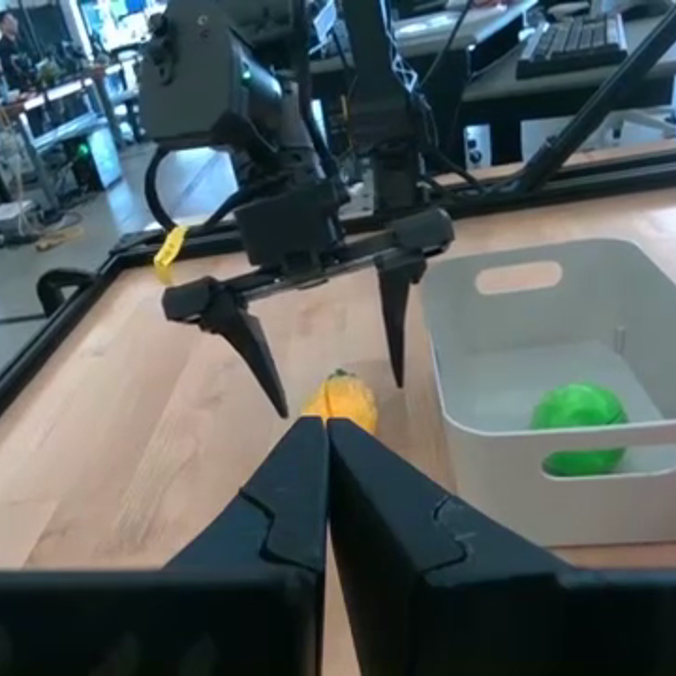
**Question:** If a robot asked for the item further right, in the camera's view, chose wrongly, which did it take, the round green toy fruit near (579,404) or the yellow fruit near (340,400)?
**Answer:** The yellow fruit

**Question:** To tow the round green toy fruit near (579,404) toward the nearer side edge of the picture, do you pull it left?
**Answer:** No

